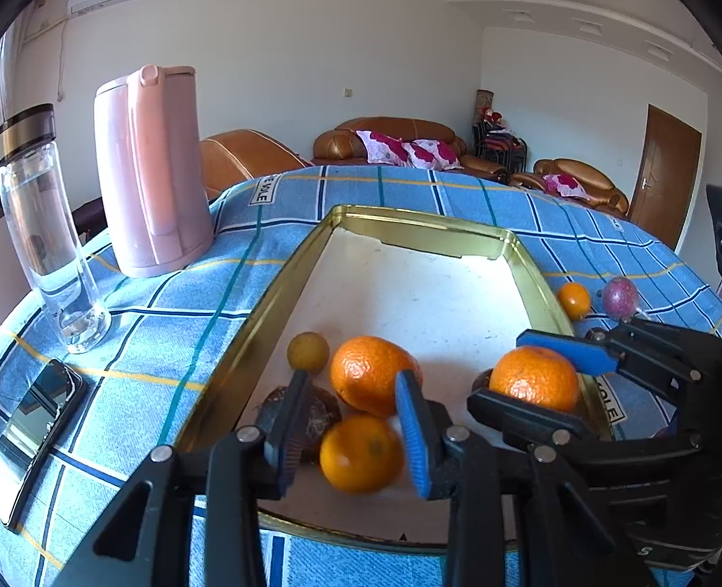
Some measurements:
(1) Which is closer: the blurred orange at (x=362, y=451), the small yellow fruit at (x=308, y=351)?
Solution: The blurred orange.
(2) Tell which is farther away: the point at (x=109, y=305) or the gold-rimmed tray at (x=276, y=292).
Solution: The point at (x=109, y=305).
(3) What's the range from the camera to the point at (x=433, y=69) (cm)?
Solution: 276.5 cm.
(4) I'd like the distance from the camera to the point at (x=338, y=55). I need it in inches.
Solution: 81.4 in.
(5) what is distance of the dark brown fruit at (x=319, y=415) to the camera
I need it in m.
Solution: 0.125 m.
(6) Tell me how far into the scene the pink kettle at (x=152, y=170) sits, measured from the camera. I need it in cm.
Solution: 18.1 cm.
